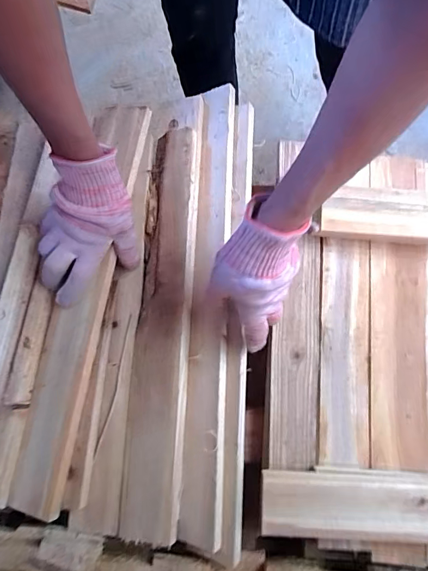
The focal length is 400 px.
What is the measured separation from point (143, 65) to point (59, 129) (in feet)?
2.393

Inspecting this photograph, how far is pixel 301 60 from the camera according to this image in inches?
39.81

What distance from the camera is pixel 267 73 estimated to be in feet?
3.271

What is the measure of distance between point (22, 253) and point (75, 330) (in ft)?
0.390

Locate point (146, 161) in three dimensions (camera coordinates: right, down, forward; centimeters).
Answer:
(-9.2, -16.9, 54.2)

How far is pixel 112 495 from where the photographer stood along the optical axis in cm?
45.1

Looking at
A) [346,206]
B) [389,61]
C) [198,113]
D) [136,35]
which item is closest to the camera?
[389,61]

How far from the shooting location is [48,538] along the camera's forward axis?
0.437 m

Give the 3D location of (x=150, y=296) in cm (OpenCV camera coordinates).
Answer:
(-7.9, 1.3, 49.4)

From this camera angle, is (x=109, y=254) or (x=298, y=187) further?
(x=109, y=254)

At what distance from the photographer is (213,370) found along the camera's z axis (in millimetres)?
470

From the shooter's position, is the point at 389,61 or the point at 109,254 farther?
the point at 109,254

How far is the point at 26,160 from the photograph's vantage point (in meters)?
0.530

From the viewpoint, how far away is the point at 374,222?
49.6cm

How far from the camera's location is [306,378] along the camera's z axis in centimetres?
48.8

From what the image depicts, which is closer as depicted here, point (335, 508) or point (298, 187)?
point (298, 187)

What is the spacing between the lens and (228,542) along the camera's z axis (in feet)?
1.421

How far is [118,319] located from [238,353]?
0.154 meters

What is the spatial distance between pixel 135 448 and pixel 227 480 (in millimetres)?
111

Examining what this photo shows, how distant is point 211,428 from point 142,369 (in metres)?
0.105

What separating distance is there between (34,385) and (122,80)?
0.798m

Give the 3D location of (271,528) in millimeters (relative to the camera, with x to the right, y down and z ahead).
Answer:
(62, 260, 426)

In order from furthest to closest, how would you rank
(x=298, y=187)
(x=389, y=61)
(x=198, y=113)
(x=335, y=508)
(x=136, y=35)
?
(x=136, y=35) → (x=198, y=113) → (x=335, y=508) → (x=298, y=187) → (x=389, y=61)
